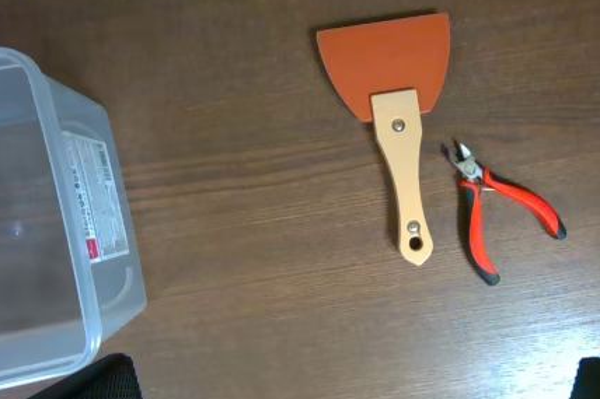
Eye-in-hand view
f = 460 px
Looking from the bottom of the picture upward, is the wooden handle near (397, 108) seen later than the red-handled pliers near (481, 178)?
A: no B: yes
B
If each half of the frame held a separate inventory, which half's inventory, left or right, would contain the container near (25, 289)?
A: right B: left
B
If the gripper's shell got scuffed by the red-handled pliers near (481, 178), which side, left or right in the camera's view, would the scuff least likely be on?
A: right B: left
B
